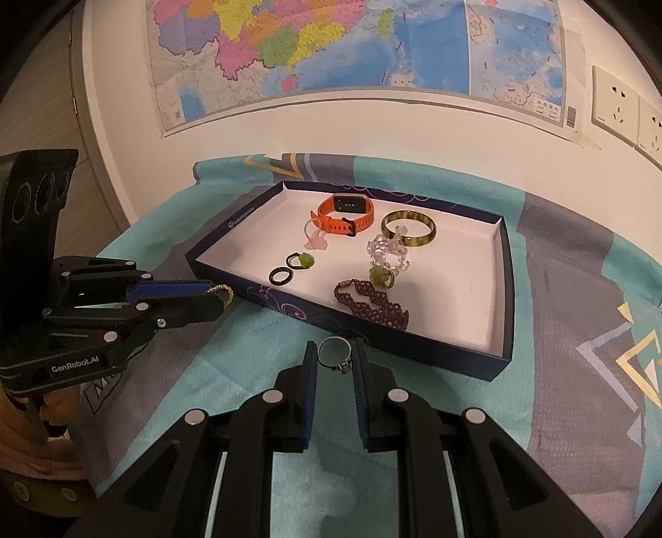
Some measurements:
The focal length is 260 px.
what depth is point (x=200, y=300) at Roughly 131 millimeters
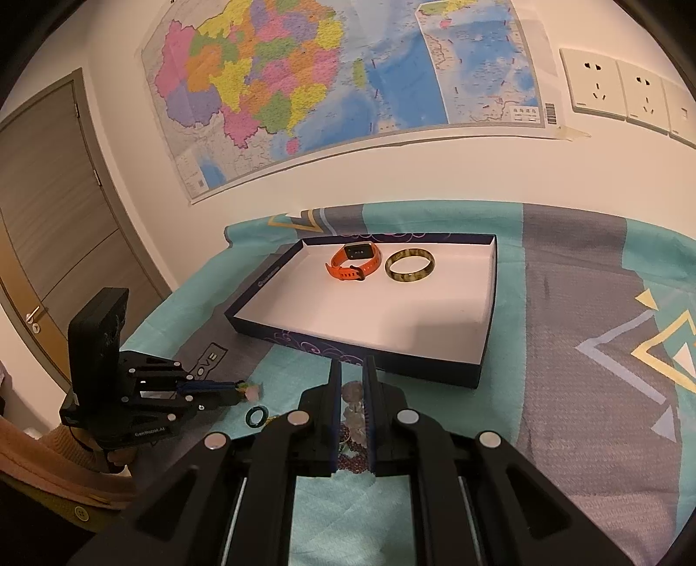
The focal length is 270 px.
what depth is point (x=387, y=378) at Roughly 215 millimeters
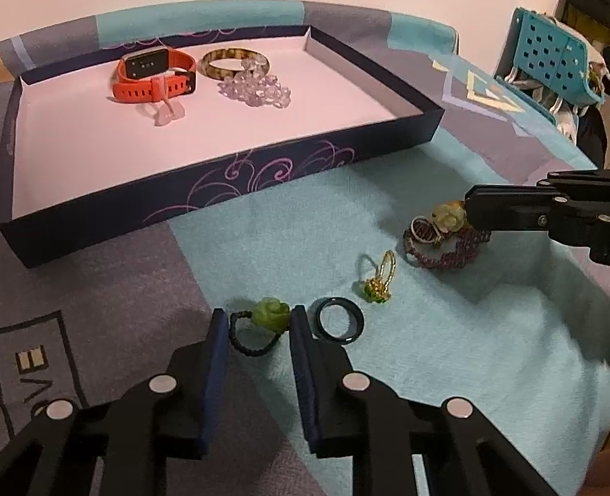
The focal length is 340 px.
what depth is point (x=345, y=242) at Roughly 177 millimeters
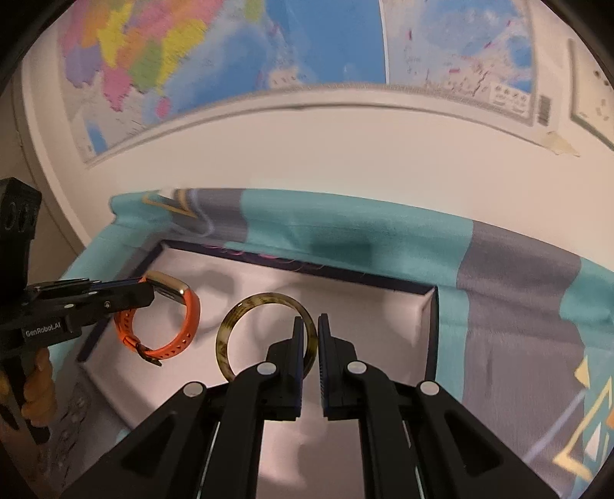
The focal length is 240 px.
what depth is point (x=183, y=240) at Roughly 239 millimeters
